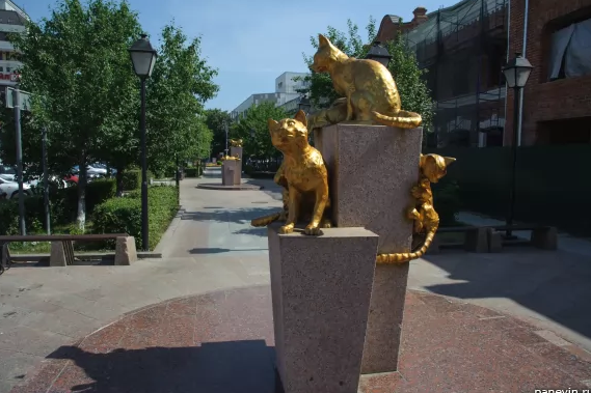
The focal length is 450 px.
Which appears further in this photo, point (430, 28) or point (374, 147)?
point (430, 28)

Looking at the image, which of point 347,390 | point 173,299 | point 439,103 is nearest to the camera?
point 347,390

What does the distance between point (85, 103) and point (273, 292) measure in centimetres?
905

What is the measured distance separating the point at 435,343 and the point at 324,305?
1.90 metres

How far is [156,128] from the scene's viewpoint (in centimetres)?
1307

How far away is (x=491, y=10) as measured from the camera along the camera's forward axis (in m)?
18.5

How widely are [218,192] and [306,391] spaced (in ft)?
72.5

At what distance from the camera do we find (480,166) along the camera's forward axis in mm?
16395

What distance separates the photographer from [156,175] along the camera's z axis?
1645 centimetres

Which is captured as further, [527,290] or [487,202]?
[487,202]

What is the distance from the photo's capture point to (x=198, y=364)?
422cm

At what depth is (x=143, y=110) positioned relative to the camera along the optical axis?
906 cm

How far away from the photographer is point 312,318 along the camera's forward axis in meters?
3.37

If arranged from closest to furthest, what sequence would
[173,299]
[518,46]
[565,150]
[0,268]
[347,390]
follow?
1. [347,390]
2. [173,299]
3. [0,268]
4. [565,150]
5. [518,46]

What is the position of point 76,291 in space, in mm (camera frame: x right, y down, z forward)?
(-3354, 1462, 6845)

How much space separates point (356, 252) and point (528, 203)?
12586 mm

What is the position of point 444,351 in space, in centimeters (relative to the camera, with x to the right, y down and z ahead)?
(147, 153, 445)

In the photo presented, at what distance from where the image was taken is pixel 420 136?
374 centimetres

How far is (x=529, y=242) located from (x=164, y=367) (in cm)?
920

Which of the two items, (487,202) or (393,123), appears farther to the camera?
(487,202)

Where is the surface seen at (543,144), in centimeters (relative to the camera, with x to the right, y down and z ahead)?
(818, -171, 1481)

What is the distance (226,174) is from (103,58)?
16745mm

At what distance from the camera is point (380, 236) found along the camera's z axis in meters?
3.72
